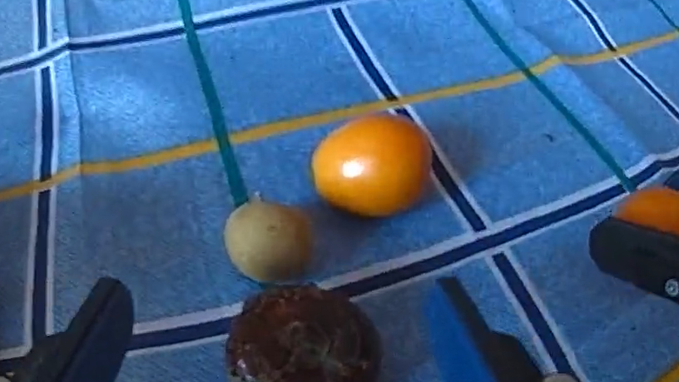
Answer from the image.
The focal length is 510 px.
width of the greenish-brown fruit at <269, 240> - 2.8 centimetres
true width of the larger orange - 4.1 centimetres
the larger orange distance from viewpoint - 16.2 centimetres
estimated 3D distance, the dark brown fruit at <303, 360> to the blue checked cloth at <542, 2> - 26.2 centimetres
